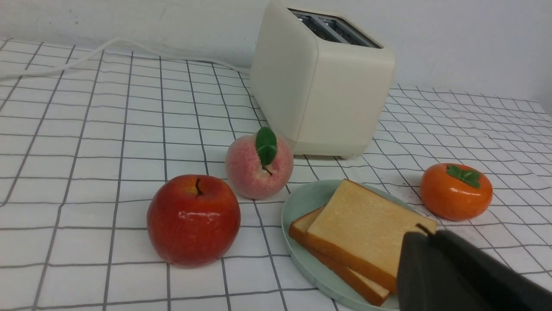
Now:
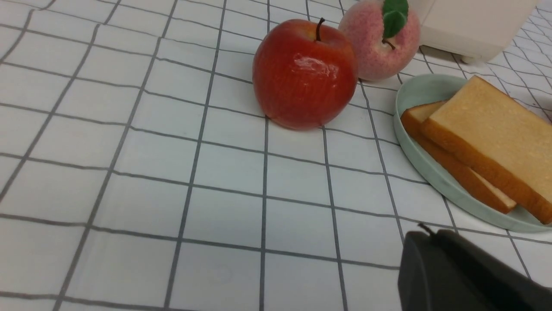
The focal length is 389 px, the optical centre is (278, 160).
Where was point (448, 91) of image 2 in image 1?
[328, 192]
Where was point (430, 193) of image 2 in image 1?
[320, 297]
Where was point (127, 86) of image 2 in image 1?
[31, 265]
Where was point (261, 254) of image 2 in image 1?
out of view
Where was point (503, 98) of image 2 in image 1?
[367, 196]
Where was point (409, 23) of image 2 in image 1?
[279, 153]
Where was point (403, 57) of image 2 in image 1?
[281, 178]
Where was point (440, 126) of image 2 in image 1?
[317, 237]
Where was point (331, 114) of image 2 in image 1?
[223, 249]
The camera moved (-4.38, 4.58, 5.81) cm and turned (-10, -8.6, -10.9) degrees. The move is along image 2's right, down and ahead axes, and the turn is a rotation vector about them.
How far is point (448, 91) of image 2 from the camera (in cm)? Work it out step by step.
Same point in image 1: (328, 192)
Lens distortion: small
With the camera's turn undone = (328, 192) rotated by (10, 8.6, 10.9) degrees = (388, 139)
Parallax in x = 388 - 448 = -60 px
Pixels from centre = 388 - 278 = 110 px
Depth = (focal length * move right - pixels from centre * move ahead) / parallax = (389 * (-4.38) - 110 * 5.81) / (-60) = (-1703.82 - 639.1) / (-60) = -2342.92 / (-60) = 39.0 cm
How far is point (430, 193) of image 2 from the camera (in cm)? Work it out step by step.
Same point in image 1: (320, 297)
Lens distortion: small
With the camera's turn undone = (320, 297) rotated by (10, 8.6, 10.9) degrees = (357, 238)
Parallax in x = 357 - 430 = -73 px
Pixels from centre = 357 - 278 = 79 px
Depth = (focal length * move right - pixels from centre * move ahead) / parallax = (389 * (-4.38) - 79 * 5.81) / (-73) = (-1703.82 - 458.99) / (-73) = -2162.81 / (-73) = 29.6 cm
